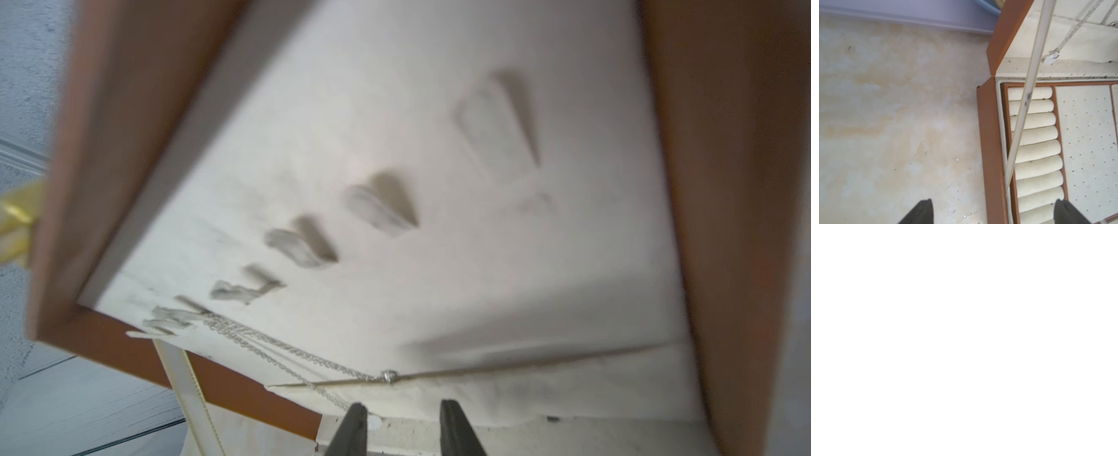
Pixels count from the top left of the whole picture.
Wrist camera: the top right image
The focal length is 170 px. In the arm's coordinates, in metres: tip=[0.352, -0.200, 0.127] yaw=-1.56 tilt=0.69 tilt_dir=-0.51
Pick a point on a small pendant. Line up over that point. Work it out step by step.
Small pendant: at (1052, 57)
Where the gripper would land: (952, 166)
Offset right in the picture ≈ 0.084 m
Offset up in the picture ≈ 0.106 m
Picture right, in the arm's axes = (cos(yaw), sin(yaw)) = (cos(-1.56), sin(-1.56)) = (0.011, -1.000)
Picture up, in the arm's axes = (-sin(yaw), cos(yaw)) = (1.000, 0.011)
Move = offset right × picture right + offset up × picture up = 0.084 × (0.011, -1.000) + 0.106 × (1.000, 0.011) = (0.107, -0.083) m
Goal = tip + move = (0.352, -0.200) + (0.107, -0.083) = (0.459, -0.283) m
Length of the move = √(0.107² + (-0.083)²) = 0.135 m
Lined up before moving (within 0.02 m)? 0.135 ≥ 0.02, so no
